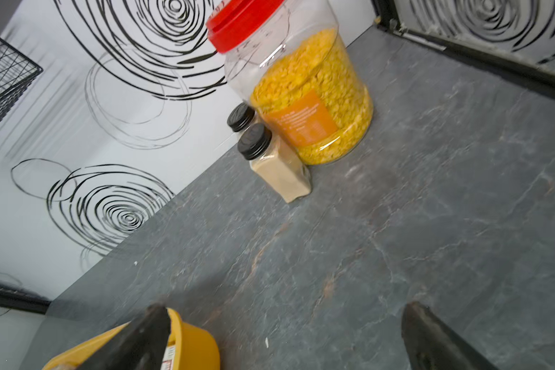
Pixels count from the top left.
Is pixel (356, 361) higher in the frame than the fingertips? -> No.
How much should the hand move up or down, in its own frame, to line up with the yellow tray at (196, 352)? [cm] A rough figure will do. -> It's 16 cm down in the gripper's frame.
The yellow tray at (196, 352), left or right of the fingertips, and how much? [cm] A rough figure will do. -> It's 9 cm left.
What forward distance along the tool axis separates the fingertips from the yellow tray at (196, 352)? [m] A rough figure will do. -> Looks like 0.08 m.
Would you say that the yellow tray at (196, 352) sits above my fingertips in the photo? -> No.
